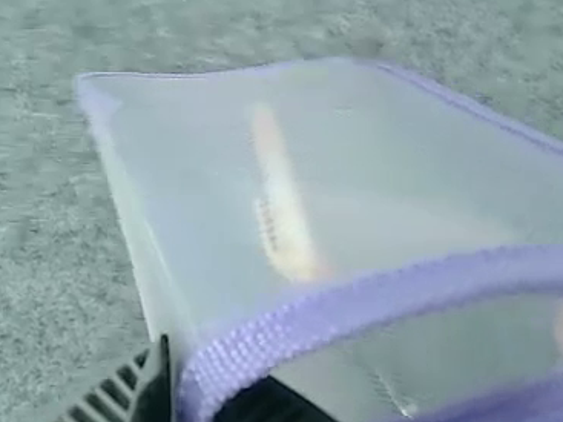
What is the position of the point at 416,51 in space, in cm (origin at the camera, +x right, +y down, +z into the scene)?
(5.9, -7.0, 31.4)

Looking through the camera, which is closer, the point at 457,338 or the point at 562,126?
the point at 457,338

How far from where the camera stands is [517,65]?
315 millimetres

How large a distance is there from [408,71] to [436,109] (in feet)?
0.106

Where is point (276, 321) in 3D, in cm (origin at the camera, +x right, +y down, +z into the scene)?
(-0.1, 1.7, 10.6)

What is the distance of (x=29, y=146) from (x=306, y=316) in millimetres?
216

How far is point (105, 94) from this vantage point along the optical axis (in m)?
0.285

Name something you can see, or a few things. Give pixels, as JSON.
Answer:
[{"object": "pouch", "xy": [353, 215]}]

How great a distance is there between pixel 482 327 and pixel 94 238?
0.153 metres

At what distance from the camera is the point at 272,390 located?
0.371 ft

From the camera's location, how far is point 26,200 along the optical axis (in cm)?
28.0

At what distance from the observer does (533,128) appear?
0.305 m

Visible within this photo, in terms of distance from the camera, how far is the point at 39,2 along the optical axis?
0.310 m

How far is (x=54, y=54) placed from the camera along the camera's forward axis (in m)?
0.302

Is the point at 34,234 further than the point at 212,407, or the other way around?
the point at 34,234

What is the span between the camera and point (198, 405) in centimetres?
10.7

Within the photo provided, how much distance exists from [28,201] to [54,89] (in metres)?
0.052

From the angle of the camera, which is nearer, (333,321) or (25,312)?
(333,321)
